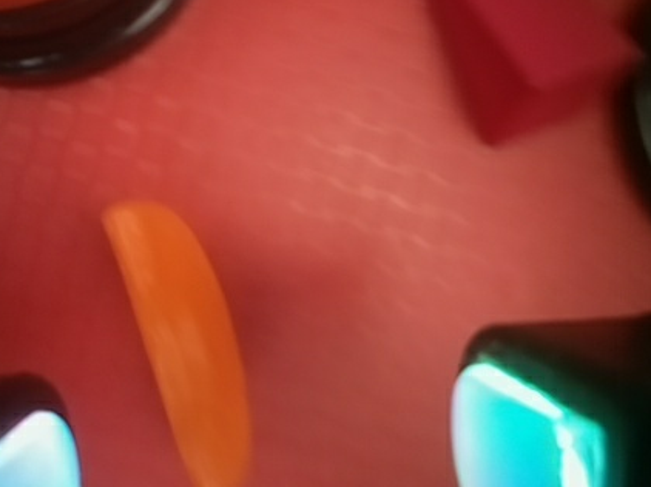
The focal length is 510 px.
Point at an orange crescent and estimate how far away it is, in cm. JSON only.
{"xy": [182, 349], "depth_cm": 10.3}
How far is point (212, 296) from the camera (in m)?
0.111
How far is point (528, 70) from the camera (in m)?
0.110
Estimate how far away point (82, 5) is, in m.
0.103
